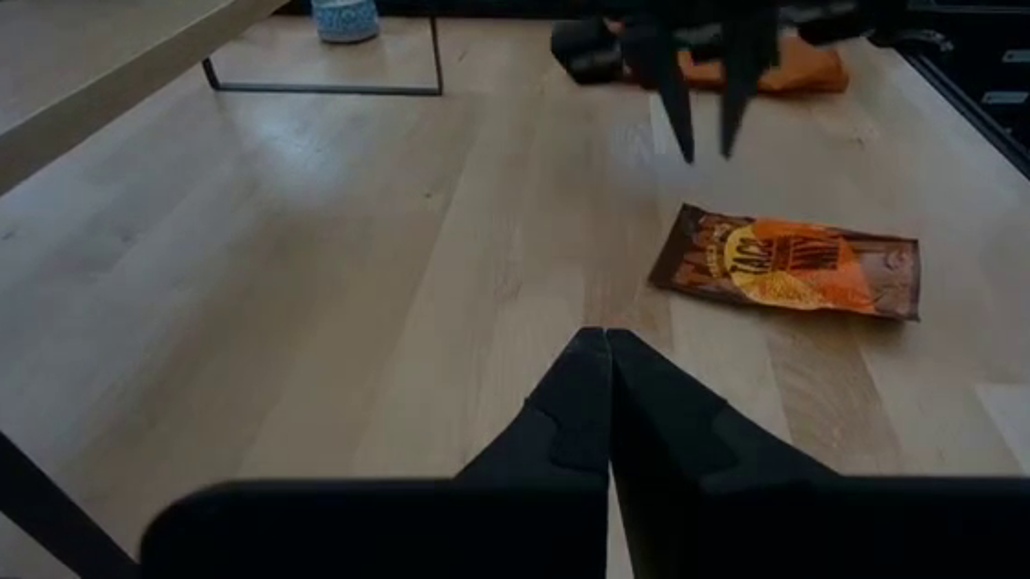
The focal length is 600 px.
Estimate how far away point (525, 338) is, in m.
0.278
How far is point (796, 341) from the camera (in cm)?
27.6
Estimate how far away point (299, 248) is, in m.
0.332
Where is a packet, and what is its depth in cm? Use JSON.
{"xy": [737, 259], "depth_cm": 31.5}
